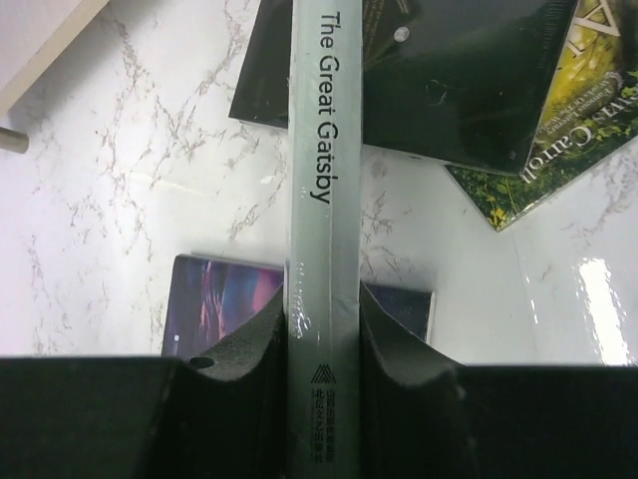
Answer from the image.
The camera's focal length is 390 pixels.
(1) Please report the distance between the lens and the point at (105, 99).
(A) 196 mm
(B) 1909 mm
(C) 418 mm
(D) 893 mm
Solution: C
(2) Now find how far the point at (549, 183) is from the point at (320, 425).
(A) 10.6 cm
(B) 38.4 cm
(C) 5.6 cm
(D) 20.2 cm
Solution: D
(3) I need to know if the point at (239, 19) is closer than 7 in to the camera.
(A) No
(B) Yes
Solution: A
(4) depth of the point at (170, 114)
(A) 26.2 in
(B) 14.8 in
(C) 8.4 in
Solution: B
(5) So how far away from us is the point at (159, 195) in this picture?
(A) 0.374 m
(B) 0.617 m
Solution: A
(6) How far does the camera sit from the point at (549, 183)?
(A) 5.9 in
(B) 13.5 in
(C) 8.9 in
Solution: C
